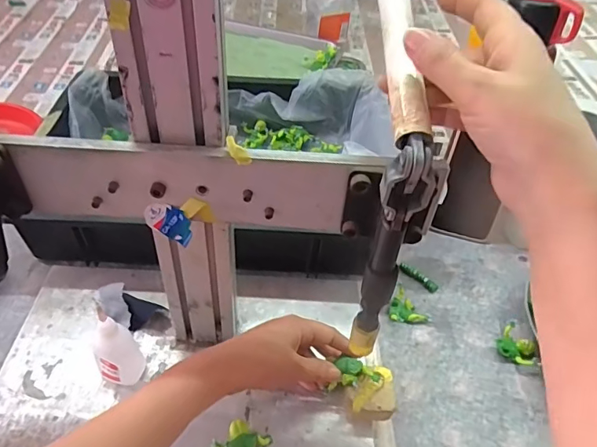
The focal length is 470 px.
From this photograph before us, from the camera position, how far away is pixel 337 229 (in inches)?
13.04

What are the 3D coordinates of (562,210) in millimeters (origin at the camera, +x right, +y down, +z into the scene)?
(115, -6, 211)

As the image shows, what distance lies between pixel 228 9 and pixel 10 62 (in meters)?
0.458

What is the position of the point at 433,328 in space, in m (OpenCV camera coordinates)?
(0.142, 0.112, 0.506)

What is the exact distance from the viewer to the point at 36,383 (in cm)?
42.1

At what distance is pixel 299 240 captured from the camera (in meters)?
0.484

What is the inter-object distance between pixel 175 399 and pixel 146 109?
0.199 meters

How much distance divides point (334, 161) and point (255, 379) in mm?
182

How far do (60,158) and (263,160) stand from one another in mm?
133

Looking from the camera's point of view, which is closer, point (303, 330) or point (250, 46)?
point (303, 330)

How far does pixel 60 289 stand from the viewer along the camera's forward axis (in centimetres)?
49.3

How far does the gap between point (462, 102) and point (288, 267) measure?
1.117 feet

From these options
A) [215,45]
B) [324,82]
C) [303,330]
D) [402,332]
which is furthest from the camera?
[324,82]

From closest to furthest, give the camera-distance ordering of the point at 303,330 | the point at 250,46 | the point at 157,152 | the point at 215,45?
the point at 215,45
the point at 157,152
the point at 303,330
the point at 250,46

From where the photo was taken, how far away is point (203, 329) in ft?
1.461

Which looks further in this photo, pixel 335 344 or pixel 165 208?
pixel 335 344

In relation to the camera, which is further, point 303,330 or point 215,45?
point 303,330

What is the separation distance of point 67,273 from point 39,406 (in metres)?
0.153

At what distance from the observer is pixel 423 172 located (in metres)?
0.247

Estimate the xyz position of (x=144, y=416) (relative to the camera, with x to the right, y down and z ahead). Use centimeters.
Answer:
(-10.3, 13.0, 31.0)

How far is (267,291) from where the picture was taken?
509 mm

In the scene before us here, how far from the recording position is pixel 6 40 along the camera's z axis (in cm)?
88.7

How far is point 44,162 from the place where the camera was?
0.989ft
